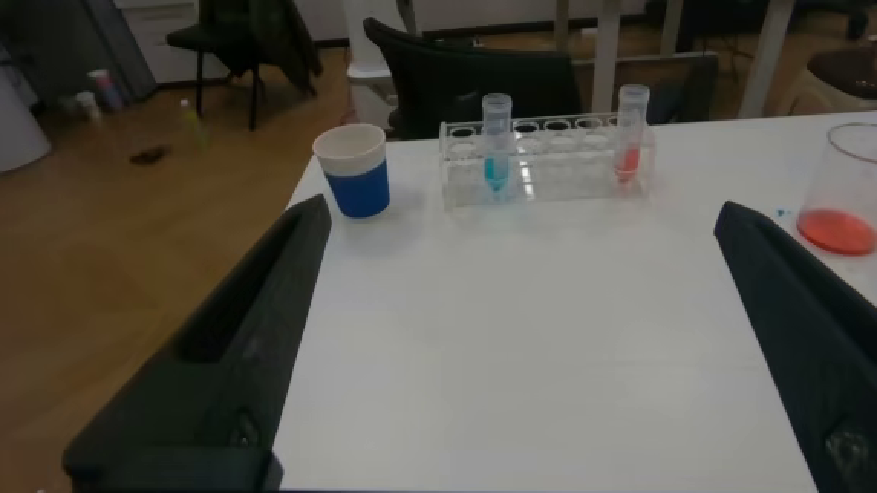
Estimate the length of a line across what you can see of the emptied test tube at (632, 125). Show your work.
Physical size ≈ 10.6 cm
Opposite edges: (628, 181), (635, 84)
Apparent size = sqrt((635 - 628)^2 + (181 - 84)^2) = 97 px
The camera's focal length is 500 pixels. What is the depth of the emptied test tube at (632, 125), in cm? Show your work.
Distance from the camera = focal length * physical size / apparent size = 500 * 10.6 / 97 = 54.6 cm
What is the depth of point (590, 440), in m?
0.351
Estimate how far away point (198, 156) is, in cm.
219.8
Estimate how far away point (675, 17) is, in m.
2.609
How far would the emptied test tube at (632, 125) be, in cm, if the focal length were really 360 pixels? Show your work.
Distance from the camera = focal length * physical size / apparent size = 360 * 10.6 / 97 = 39.3 cm
